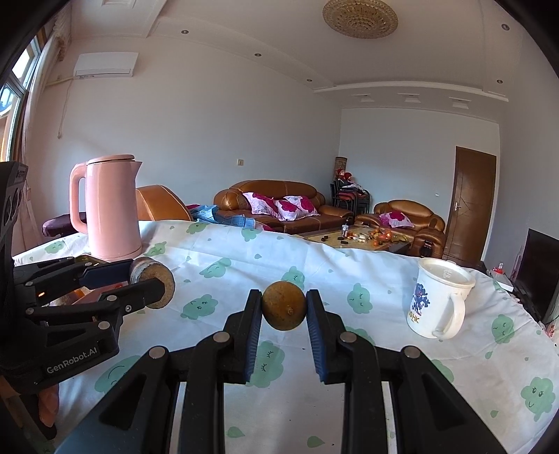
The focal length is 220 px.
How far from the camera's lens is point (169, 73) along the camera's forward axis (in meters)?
1.755

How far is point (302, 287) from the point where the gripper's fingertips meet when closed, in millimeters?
240

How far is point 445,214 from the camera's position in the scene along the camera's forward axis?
304.7 cm

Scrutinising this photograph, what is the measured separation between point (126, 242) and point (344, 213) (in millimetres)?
3405

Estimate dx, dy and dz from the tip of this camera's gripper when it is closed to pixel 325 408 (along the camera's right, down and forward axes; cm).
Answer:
(3.8, 11.3, 1.6)

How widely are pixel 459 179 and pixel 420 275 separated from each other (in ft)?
13.447

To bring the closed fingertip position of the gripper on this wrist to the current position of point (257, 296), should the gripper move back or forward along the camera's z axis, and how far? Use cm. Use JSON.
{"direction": "back", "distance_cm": 1.8}

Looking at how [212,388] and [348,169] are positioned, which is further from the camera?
[348,169]

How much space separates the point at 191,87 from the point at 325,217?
2655 mm

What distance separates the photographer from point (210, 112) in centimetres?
234.7

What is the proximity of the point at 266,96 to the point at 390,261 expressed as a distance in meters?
3.403

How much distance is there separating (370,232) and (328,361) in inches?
89.11

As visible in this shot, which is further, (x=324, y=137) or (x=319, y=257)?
(x=324, y=137)

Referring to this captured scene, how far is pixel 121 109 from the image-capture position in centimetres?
154.4

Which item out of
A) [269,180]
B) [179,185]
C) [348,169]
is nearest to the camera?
[179,185]

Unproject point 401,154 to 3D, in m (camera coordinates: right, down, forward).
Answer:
(2.325, -1.678, 3.452)

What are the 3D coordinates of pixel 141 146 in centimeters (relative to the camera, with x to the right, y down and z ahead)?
(-160.3, -106.9, 188.7)

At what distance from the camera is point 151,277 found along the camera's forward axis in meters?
0.138

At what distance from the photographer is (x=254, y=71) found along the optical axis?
8.299 feet

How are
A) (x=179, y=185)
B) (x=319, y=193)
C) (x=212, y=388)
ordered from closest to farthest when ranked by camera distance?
(x=212, y=388)
(x=179, y=185)
(x=319, y=193)

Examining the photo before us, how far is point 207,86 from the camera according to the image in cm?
217.3

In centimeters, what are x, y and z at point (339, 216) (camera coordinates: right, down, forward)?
(91.1, -37.9, 329.9)

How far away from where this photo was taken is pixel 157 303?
14.1 centimetres

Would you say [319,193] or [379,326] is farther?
[319,193]

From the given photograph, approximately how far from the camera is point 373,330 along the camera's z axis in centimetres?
25.6

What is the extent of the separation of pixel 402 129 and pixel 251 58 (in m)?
3.056

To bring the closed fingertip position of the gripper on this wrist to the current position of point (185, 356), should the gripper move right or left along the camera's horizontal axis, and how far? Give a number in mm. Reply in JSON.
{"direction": "left", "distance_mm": 39}
